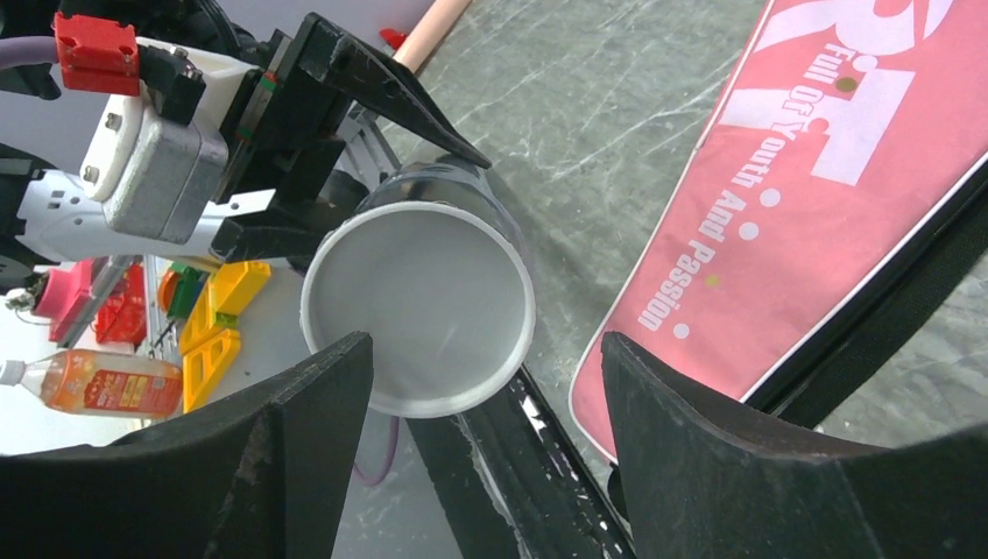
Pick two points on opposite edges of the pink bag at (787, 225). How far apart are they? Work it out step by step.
Real size ≈ 13.4 cm
Endpoints: (685, 172), (878, 273)
Size in pixels = √((878 − 685)² + (273 − 172)²) = 218 px
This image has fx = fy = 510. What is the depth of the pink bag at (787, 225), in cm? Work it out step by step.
Distance = focal length × real size / size in pixels = 510 × 13.4 / 218 = 31.3 cm
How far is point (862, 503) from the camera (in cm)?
4.5
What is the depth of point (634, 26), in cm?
46.2
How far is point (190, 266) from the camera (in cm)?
72.9
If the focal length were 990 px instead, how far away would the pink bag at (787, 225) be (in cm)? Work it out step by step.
Distance = focal length × real size / size in pixels = 990 × 13.4 / 218 = 60.9 cm
